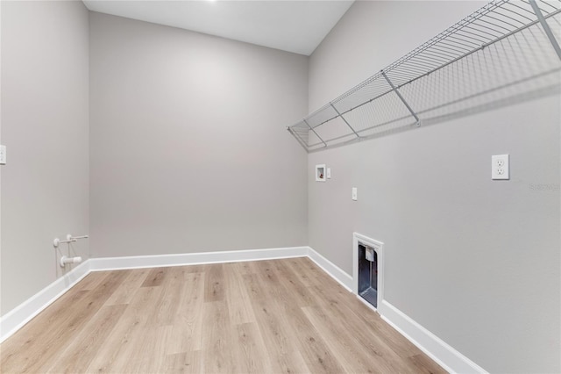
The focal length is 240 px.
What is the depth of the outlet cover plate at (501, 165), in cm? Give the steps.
Endpoints: (500, 154), (500, 180)
True size: about 11.8 cm
Size in the image = 180 - 154 = 26 px
Distance from the camera = focal length * true size / size in the image = 240 * 11.8 / 26 = 108.9 cm
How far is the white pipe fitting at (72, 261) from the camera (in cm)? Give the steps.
Endpoints: (59, 263), (81, 257)
True size: about 20.8 cm
Size in the image = sqrt((81 - 59)^2 + (263 - 257)^2) = 23 px
Distance from the camera = focal length * true size / size in the image = 240 * 20.8 / 23 = 217.0 cm
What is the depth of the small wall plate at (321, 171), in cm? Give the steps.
Endpoints: (320, 164), (320, 181)
True size: about 21.1 cm
Size in the image = 181 - 164 = 17 px
Distance from the camera = focal length * true size / size in the image = 240 * 21.1 / 17 = 297.9 cm
